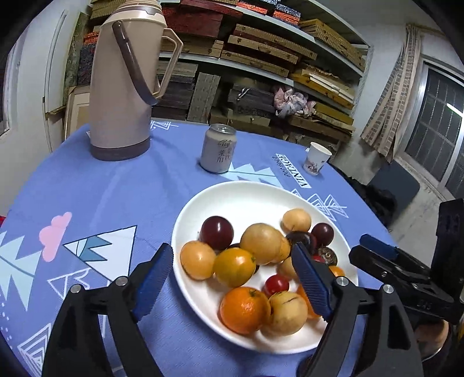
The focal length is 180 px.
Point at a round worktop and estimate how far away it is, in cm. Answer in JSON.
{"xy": [116, 197], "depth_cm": 23.8}
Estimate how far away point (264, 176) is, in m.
0.404
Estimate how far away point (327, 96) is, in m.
1.171
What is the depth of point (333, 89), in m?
1.135
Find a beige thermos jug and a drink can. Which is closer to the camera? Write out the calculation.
Beige thermos jug: pixel (125, 81), depth ≈ 22.4 cm
Drink can: pixel (219, 152), depth ≈ 33.3 cm
Compare the depths: 22.4 < 33.3
Closer to the camera: beige thermos jug
